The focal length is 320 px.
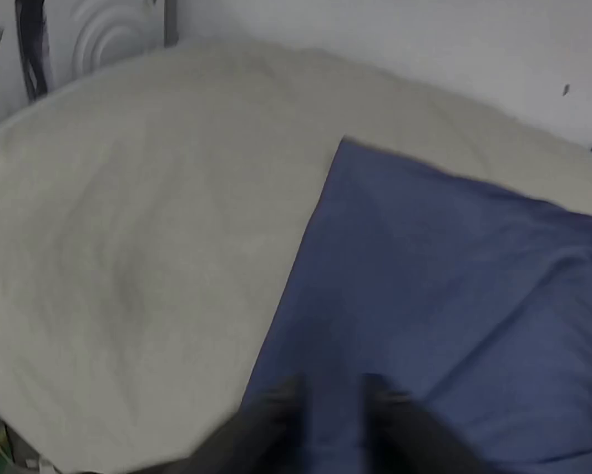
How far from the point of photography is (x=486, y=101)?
933mm

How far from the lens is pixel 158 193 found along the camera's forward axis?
13.67 inches

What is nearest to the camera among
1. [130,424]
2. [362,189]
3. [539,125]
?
[130,424]

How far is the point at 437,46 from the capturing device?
0.89 metres

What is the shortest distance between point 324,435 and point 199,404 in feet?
0.29

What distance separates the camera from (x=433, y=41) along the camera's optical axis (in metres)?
0.88

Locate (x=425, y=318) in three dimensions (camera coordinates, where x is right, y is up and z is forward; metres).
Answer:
(0.113, -0.073, 0.257)

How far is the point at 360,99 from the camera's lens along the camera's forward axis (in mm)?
646

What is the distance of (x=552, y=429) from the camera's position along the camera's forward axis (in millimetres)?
175

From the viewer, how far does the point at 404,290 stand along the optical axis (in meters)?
0.28

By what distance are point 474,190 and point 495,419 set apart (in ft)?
1.07

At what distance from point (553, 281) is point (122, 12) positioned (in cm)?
135.5

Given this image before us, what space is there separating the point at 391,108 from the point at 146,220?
55.0cm

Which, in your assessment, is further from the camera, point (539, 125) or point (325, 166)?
point (539, 125)

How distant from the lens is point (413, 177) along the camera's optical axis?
0.41m

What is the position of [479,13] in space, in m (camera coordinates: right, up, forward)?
(0.583, 0.757, 0.755)

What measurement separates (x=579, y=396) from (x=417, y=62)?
1101 mm

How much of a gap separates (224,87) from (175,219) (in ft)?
1.33

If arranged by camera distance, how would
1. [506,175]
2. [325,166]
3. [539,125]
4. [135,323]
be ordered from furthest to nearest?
[539,125]
[506,175]
[325,166]
[135,323]

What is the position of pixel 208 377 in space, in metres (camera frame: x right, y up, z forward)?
(-0.065, -0.100, 0.210)

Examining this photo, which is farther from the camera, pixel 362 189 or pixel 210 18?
pixel 210 18

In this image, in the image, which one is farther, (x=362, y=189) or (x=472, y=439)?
(x=362, y=189)

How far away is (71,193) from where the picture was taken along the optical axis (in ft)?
1.10
